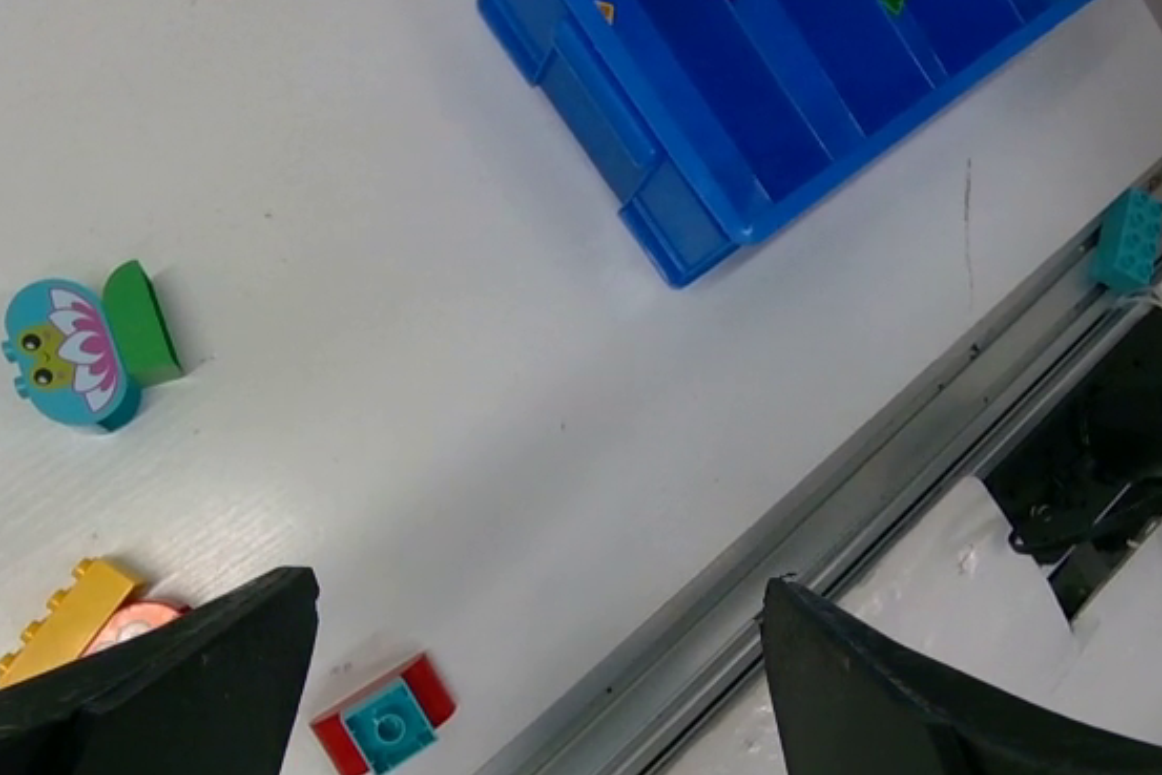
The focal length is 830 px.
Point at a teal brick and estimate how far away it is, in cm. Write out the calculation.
Position in the image: (1127, 238)
Endpoints: (1114, 292), (1144, 189)
Size in the image = sqrt((1144 - 1114)^2 + (292 - 189)^2) = 107 px
Real size ≈ 7.4 cm
Distance = focal length * real size / size in the image = 830 * 7.4 / 107 = 57.4 cm
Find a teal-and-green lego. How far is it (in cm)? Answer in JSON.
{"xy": [74, 351], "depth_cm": 34.5}
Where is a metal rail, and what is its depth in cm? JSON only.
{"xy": [778, 557], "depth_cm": 48.5}
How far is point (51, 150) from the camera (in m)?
0.375
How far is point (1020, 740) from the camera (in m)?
0.075
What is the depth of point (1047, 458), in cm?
52.1
